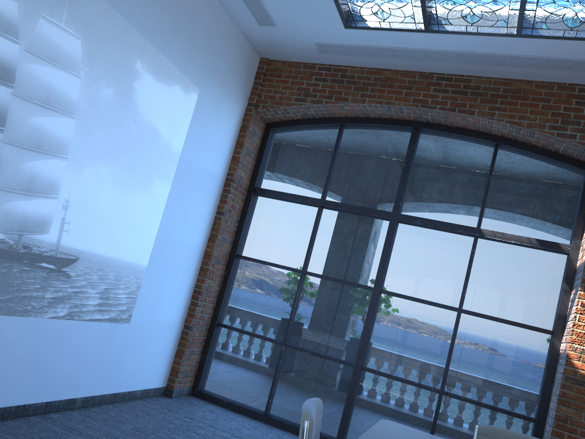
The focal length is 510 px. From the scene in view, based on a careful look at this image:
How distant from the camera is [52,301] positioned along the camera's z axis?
12.5ft

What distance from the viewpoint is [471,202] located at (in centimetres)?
532

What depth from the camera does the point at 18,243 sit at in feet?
11.3

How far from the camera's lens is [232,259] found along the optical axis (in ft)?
19.7

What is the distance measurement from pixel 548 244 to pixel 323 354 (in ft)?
8.30

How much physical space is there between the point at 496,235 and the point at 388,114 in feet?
5.72

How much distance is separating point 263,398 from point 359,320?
1390 millimetres

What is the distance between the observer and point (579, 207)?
4.90m

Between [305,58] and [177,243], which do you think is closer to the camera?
[177,243]

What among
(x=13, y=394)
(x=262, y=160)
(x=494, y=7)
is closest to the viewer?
(x=13, y=394)

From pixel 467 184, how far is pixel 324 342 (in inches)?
89.7

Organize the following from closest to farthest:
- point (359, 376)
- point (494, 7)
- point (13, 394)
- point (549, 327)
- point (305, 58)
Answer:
point (13, 394) < point (494, 7) < point (549, 327) < point (359, 376) < point (305, 58)

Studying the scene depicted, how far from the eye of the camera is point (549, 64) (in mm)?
4557

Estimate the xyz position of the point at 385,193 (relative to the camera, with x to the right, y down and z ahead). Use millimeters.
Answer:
(1034, -515, 5641)

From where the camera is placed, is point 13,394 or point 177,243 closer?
point 13,394

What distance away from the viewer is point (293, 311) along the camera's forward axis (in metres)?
5.68

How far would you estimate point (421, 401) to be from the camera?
16.7 feet

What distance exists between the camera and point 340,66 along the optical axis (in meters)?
5.63

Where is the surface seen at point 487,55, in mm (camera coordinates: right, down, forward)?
(1797, -1704, 4678)

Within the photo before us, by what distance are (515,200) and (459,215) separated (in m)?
0.56

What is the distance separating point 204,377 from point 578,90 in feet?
16.1

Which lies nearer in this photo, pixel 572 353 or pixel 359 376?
pixel 572 353

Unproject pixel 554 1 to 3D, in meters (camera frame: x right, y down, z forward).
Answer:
(1.97, -1.79, 3.80)
